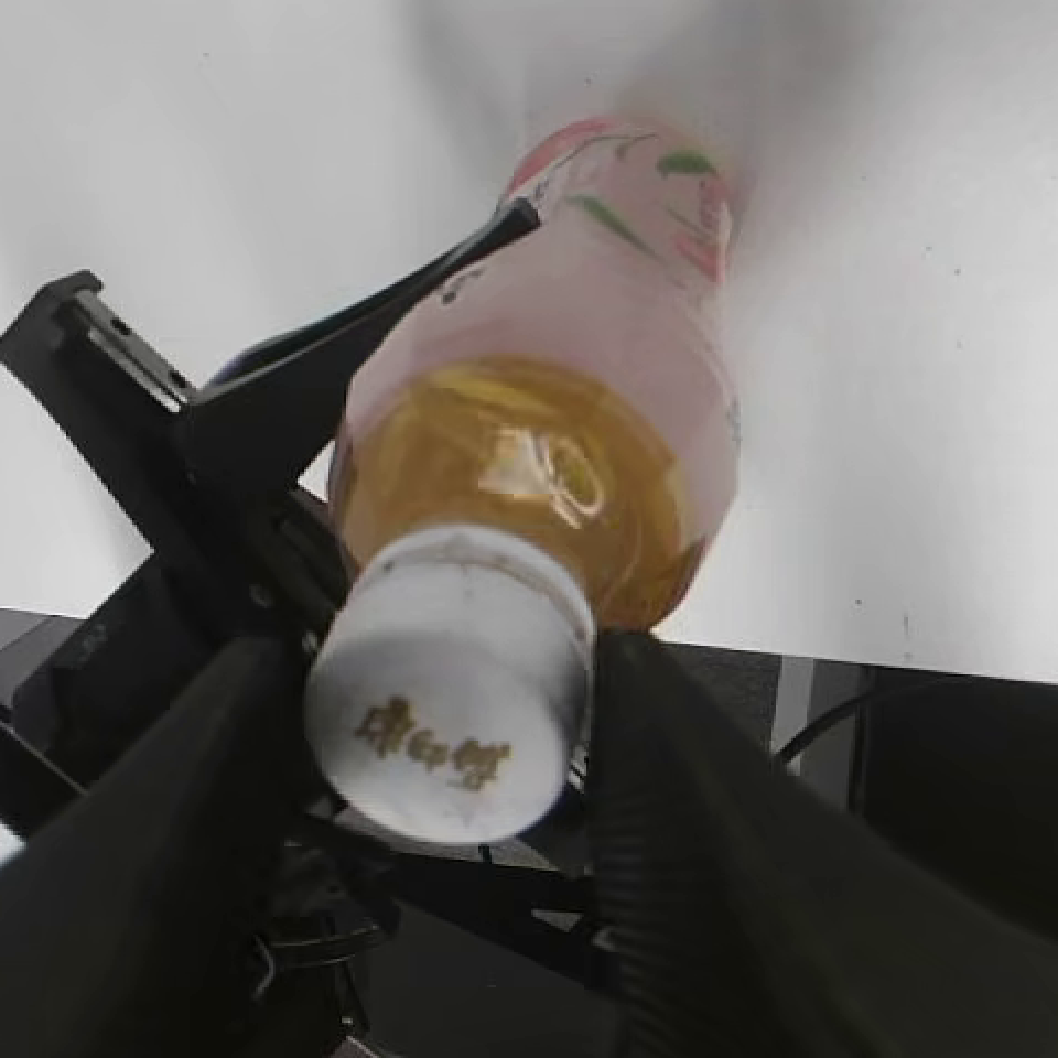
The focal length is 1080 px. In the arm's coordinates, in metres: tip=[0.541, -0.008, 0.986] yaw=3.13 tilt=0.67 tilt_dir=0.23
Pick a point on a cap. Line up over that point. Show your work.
Cap: pixel (450, 702)
Where the gripper would land: (437, 715)
Offset right in the picture ≈ 0.006 m
Offset up in the picture ≈ 0.010 m
Picture right, in the arm's axes = (cos(yaw), sin(yaw)) = (cos(3.13), sin(3.13)) = (-1.000, 0.012)
Picture up, in the arm's axes = (-sin(yaw), cos(yaw)) = (-0.012, -1.000)
Move = offset right * picture right + offset up * picture up = 0.006 * (-1.000, 0.012) + 0.010 * (-0.012, -1.000) = (-0.006, -0.010) m
Target = tip + move = (0.541, -0.008) + (-0.006, -0.010) = (0.535, -0.018) m
Distance to move = sqrt((-0.006)^2 + (-0.010)^2) = 0.012 m
Already lined up (within 0.02 m)? 0.012 < 0.02, so yes
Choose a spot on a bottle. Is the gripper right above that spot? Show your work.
Bottle: pixel (585, 417)
Where the gripper would land: (437, 715)
Offset right in the picture ≈ -0.003 m
Offset up in the picture ≈ 0.021 m
Picture right, in the arm's axes = (cos(yaw), sin(yaw)) = (cos(3.13), sin(3.13)) = (-1.000, 0.012)
Picture up, in the arm's axes = (-sin(yaw), cos(yaw)) = (-0.012, -1.000)
Move = offset right * picture right + offset up * picture up = -0.003 * (-1.000, 0.012) + 0.021 * (-0.012, -1.000) = (0.003, -0.021) m
Target = tip + move = (0.541, -0.008) + (0.003, -0.021) = (0.544, -0.029) m
Distance to move = sqrt(0.003^2 + (-0.021)^2) = 0.021 m
Lined up (within 0.02 m)? 0.021 >= 0.02, so no
